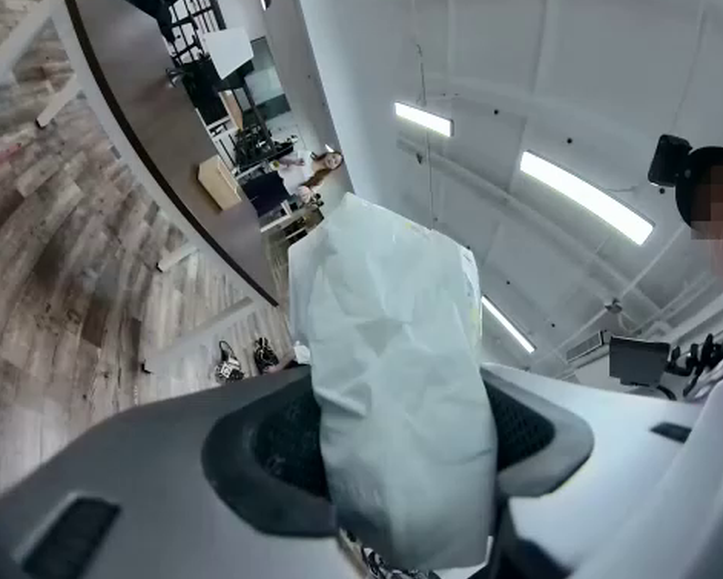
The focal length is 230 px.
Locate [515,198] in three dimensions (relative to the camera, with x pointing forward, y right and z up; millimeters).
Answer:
(2524, 2047, 1191)

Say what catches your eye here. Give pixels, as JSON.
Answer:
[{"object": "packet", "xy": [398, 373]}]

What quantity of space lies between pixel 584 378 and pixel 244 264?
12.534ft

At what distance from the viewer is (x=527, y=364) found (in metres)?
4.035

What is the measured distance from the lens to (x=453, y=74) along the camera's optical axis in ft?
7.326

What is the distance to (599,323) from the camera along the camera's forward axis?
2.131 metres

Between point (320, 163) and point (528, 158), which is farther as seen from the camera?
point (320, 163)

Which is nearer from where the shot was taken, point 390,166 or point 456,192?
point 456,192

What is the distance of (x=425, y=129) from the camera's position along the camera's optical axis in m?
3.385

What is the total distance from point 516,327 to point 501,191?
2.176m

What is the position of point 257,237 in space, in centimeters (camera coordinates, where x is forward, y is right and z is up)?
(114.4, -53.9, 25.4)

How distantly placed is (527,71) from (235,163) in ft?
15.576

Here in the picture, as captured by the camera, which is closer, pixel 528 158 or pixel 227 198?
pixel 227 198

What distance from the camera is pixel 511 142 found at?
2.155 meters

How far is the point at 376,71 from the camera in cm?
308.7

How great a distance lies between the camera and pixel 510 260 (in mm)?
3288

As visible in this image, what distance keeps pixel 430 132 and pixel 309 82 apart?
5.676m

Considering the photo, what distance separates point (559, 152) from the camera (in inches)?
66.35
